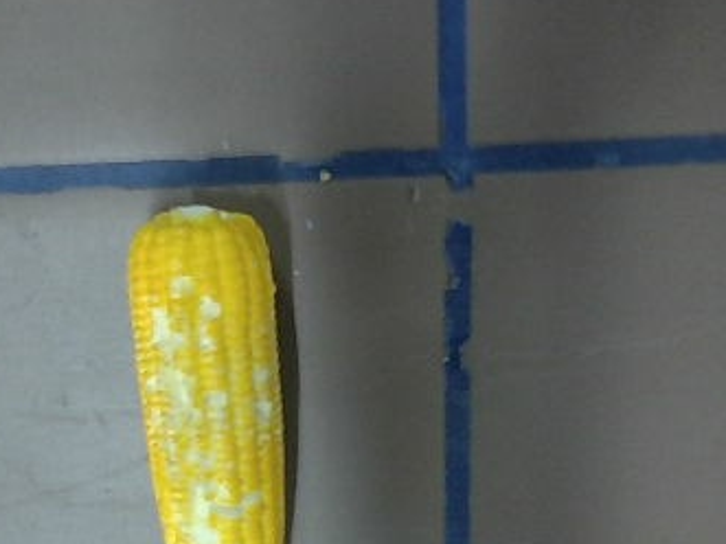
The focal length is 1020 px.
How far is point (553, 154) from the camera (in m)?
0.360
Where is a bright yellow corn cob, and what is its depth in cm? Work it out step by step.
Location: (200, 262)
Endpoints: (149, 450), (282, 441)
Span in the image = sqrt((282 - 149)^2 + (450 - 441)^2) = 133 px
Real span: about 4.7 cm
Distance from the camera = focal length * real span / span in the image = 1020 * 4.7 / 133 = 36.0 cm
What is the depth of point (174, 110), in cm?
36.2
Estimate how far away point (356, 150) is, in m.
0.363
